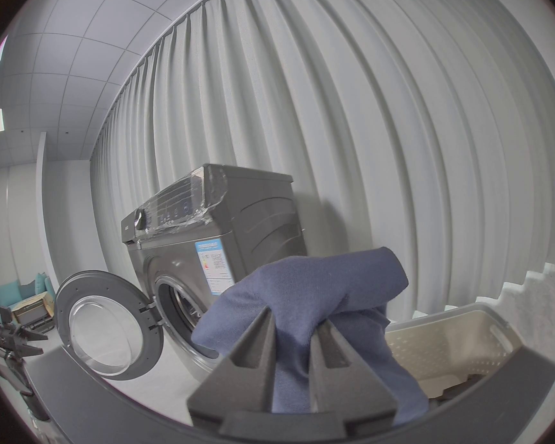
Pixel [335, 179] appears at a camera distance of 66 centimetres.
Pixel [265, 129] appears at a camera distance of 80 centimetres.
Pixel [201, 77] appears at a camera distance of 84 centimetres.
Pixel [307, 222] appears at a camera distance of 76 centimetres.
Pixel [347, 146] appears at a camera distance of 67 centimetres.
